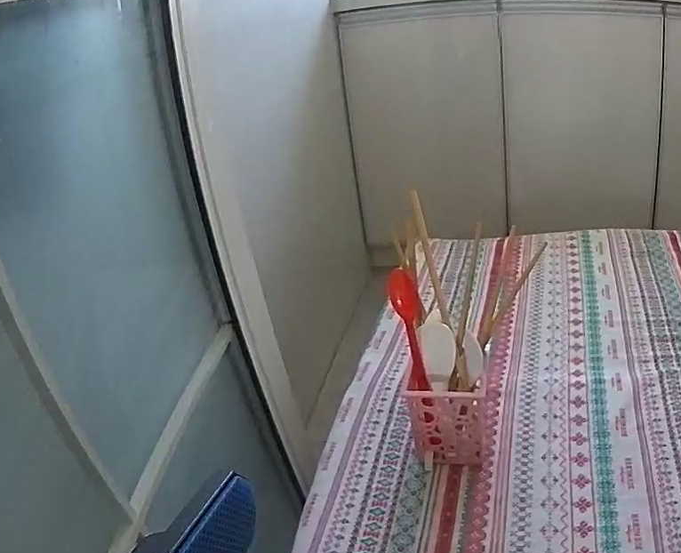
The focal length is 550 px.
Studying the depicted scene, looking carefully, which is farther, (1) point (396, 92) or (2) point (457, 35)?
(1) point (396, 92)

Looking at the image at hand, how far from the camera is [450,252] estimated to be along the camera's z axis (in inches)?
36.97

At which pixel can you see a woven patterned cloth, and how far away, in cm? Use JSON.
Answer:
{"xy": [600, 447], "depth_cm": 49.5}

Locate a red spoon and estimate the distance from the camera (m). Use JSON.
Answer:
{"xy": [406, 314], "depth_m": 0.498}

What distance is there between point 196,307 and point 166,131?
0.175m

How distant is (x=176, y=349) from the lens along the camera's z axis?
0.503 meters

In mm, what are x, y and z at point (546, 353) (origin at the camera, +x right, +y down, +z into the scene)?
(258, 97, 653)

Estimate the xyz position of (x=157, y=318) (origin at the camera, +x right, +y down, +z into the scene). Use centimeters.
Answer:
(-16.8, 3.5, 47.9)

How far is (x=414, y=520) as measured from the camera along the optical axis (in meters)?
0.475

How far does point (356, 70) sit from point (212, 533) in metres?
1.367

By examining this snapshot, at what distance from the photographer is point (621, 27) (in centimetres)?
109.3

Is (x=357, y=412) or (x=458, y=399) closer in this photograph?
(x=458, y=399)

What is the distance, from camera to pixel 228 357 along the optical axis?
597 mm

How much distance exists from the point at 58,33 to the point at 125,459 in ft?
1.044

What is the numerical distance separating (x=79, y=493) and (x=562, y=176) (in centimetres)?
130.7

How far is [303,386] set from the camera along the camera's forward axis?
1092mm

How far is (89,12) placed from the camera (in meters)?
0.364

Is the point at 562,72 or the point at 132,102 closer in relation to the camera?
the point at 132,102

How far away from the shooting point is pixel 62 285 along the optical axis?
0.353 meters
